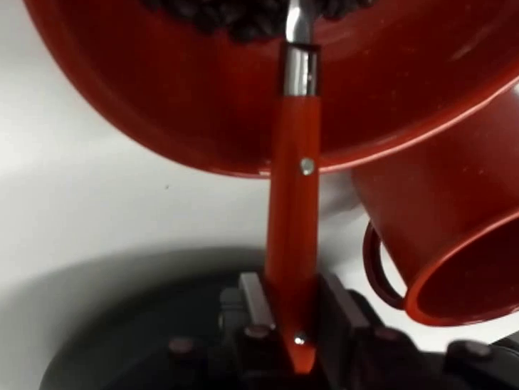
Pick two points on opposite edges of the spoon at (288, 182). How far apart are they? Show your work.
Actual span ≈ 1.4 cm
Endpoints: (270, 182), (319, 184)
Span in the image = √((319 - 270)² + (184 - 182)²) = 49 px
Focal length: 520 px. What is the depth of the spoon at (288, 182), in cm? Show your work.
Depth = focal length × actual span / span in the image = 520 × 1.4 / 49 = 14.9 cm
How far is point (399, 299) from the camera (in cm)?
26.6
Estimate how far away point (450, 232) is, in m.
0.19
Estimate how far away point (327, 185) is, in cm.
26.8
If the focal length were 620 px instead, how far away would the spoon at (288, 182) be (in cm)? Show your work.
Depth = focal length × actual span / span in the image = 620 × 1.4 / 49 = 17.7 cm
